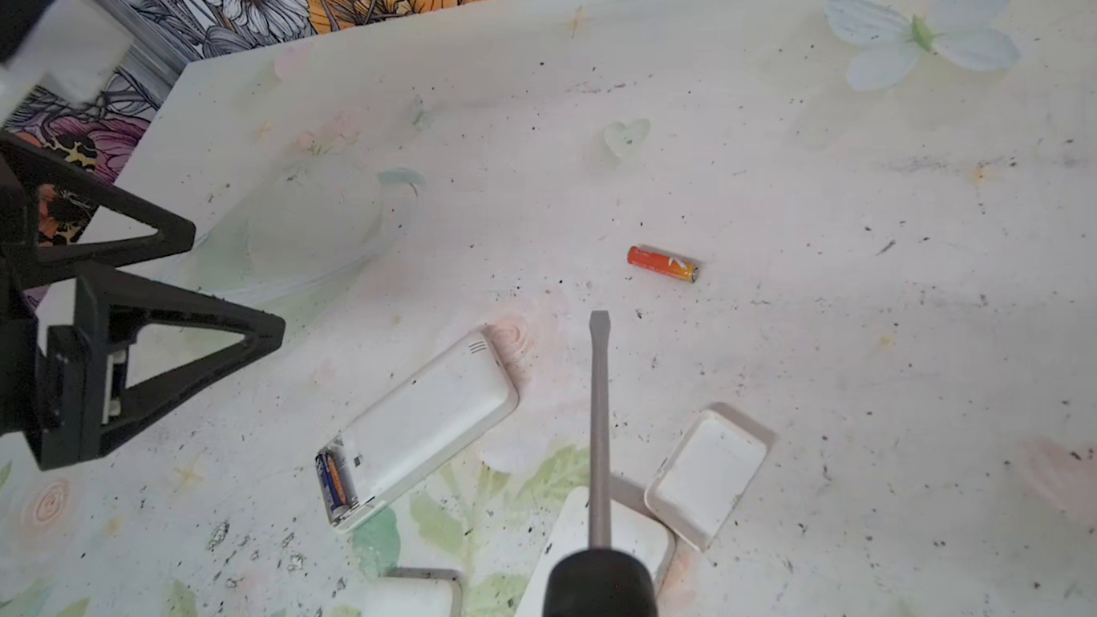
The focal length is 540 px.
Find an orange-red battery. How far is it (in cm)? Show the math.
Position in the image: (662, 264)
Endpoints: (628, 252), (698, 272)
Apparent size = √((698 - 628)² + (272 - 252)²) = 73 px
True size ≈ 4.4 cm
Distance from the camera = focal length × true size / apparent size = 540 × 4.4 / 73 = 32.5 cm
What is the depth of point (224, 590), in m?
0.327
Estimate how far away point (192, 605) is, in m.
0.330
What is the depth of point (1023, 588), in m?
0.209
